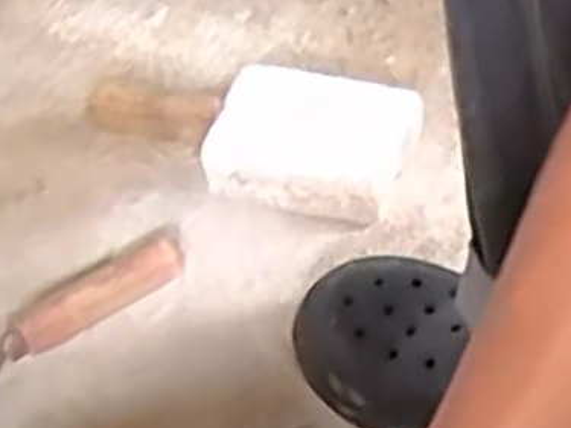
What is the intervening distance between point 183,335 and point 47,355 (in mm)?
94

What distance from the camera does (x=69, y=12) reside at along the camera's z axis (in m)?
1.046

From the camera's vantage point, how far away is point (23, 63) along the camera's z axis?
3.273ft

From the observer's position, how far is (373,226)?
832mm

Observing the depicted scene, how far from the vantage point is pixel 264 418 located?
752 millimetres

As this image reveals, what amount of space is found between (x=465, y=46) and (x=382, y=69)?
37.3cm

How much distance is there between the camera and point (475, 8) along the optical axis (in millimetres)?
571

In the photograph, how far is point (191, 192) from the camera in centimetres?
86.8

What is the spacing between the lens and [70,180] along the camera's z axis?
0.893m

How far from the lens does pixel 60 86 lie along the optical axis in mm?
965

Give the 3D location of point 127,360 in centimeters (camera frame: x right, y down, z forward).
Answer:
(-11.0, 10.0, 78.9)

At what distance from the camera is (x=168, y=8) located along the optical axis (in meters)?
1.030

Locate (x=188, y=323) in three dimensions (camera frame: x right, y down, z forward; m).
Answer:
(-0.069, 0.076, 0.801)

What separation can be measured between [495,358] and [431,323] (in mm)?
309

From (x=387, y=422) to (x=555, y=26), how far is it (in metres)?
0.290

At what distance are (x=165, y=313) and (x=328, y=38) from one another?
0.315 meters

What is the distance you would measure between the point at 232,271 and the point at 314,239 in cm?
6.5

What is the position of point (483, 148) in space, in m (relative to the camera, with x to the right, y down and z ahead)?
(0.103, -0.034, 0.590)
